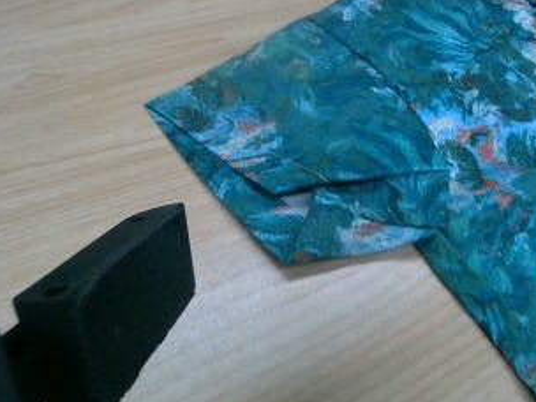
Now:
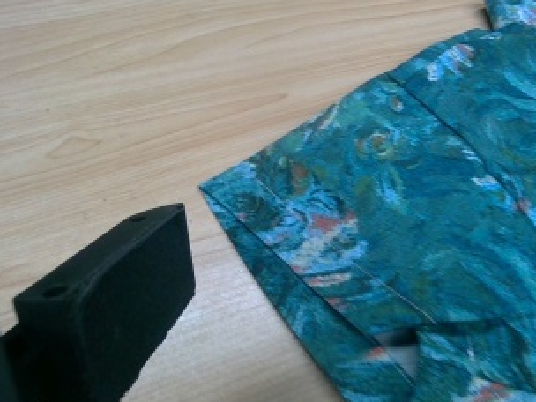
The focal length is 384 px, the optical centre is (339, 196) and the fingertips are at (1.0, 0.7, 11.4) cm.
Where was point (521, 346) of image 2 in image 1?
[396, 196]
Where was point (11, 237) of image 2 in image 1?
out of view
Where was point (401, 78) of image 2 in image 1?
[319, 19]
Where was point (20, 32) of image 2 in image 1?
out of view
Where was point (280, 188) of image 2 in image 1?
[212, 103]
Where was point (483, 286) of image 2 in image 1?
[371, 159]
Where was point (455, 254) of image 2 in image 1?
[352, 141]
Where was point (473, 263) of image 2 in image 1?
[366, 145]
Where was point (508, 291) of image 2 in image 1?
[390, 160]
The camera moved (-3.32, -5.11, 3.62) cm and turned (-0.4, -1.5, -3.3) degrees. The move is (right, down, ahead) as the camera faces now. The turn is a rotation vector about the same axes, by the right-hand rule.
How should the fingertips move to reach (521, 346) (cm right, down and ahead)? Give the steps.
Match in image 1: (396, 196)
Lens distortion: small
With the camera's turn undone = (396, 196) rotated by (0.4, 1.5, 3.3) degrees = (406, 197)
Disparity in y = 197 - 346 = -149 px
Pixels from centre = 197 - 196 = 1 px
Depth = (focal length * move down - pixels from centre * move ahead) / disparity = (384 * (-5.11) - 1 * 3.62) / (-149) = (-1962.24 - 3.62) / (-149) = -1965.86 / (-149) = 13.2 cm
Right of the camera = (x - centre x) * depth / focal length = (521 - 339) * 13.2 / 384 = 6.3 cm
Down from the camera = (y - centre y) * depth / focal length = (346 - 196) * 13.2 / 384 = 5.2 cm
Offset = (right, down, depth) - fingertips = (6.3, 5.2, 13.2) - (1.0, 0.7, 11.4) = (5.3, 4.5, 1.8) cm
Would closing now pinch that exact spot? no
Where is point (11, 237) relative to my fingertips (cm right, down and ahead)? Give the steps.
Match in image 1: out of view, so can't triangulate
Estimated depth: about 14.7 cm
Right of the camera = (x - centre x) * depth / focal length = (11 - 339) * 14.7 / 384 = -12.6 cm
Down from the camera = (y - centre y) * depth / focal length = (237 - 196) * 14.7 / 384 = 1.6 cm
Offset = (right, down, depth) - fingertips = (-12.6, 1.6, 14.7) - (1.0, 0.7, 11.4) = (-13.6, 0.9, 3.3) cm
Would closing now pinch that exact spot? no
